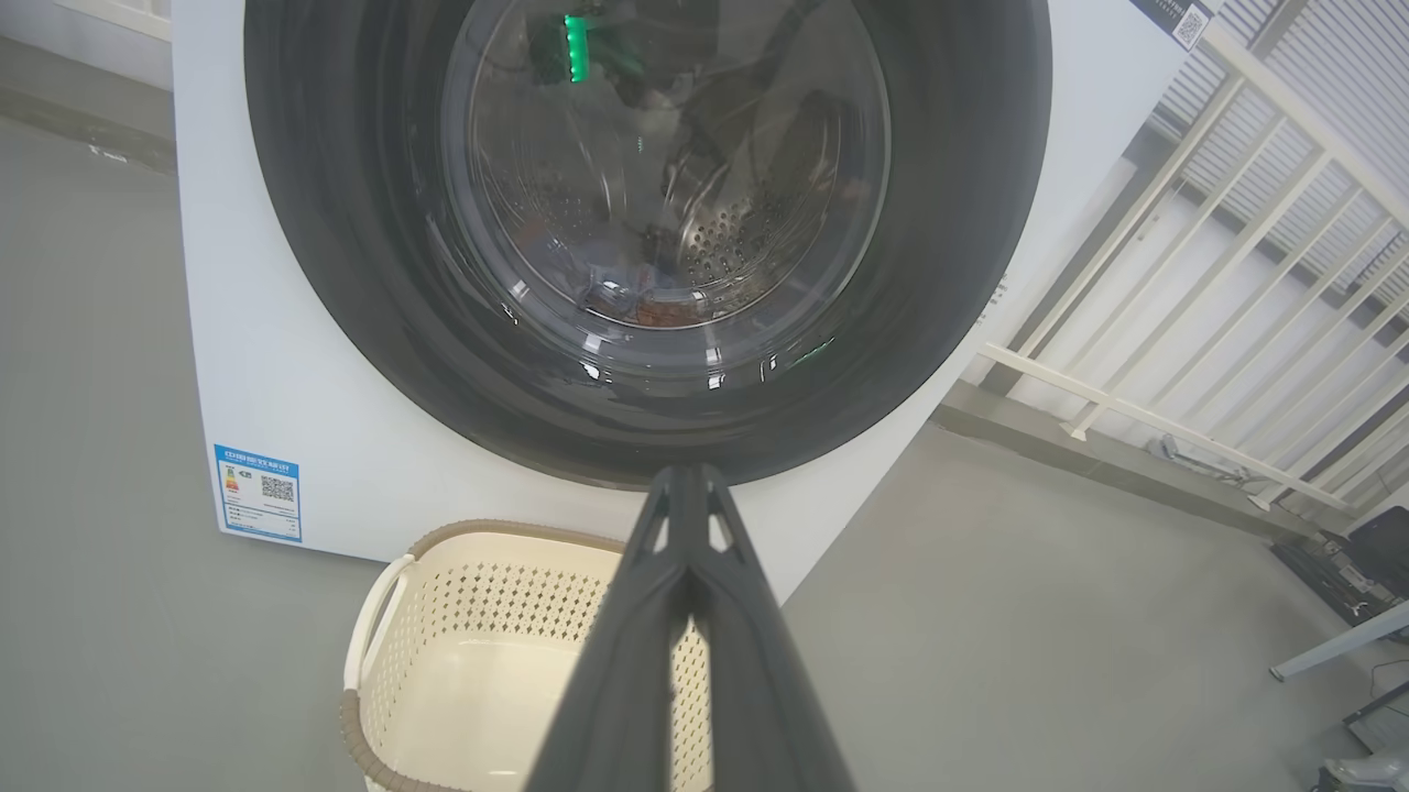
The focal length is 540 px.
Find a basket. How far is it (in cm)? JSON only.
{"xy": [462, 661], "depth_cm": 48.2}
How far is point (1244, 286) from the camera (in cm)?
93.3
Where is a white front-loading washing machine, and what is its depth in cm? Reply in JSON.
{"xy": [609, 238], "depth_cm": 39.4}
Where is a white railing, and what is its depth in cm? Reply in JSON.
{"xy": [1249, 436], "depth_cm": 107.6}
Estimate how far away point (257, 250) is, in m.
0.337
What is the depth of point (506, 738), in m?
0.444
